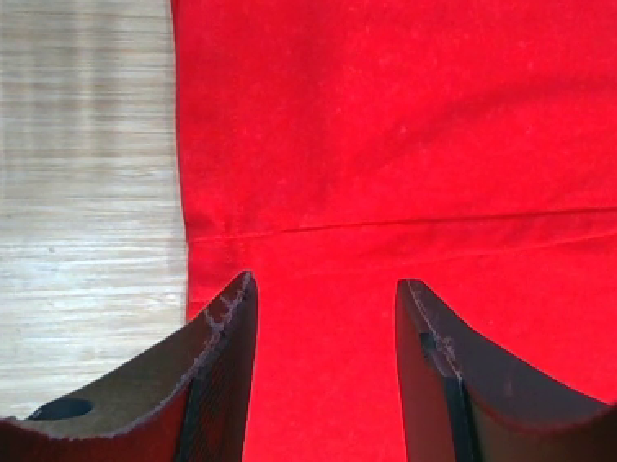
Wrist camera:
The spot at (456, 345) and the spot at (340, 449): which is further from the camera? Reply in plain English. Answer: Of the pair the spot at (456, 345) and the spot at (340, 449), the one farther out is the spot at (340, 449).
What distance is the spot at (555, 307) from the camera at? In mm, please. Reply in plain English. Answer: The camera is separated from the spot at (555, 307) by 266 millimetres.
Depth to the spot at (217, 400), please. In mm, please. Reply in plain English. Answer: In this image, the depth of the spot at (217, 400) is roughly 95 millimetres.
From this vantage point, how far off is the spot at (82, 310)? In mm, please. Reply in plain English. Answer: The camera sees the spot at (82, 310) at a depth of 246 millimetres.
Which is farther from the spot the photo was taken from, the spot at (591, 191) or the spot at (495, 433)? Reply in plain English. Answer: As for the spot at (591, 191) and the spot at (495, 433), the farther away is the spot at (591, 191).
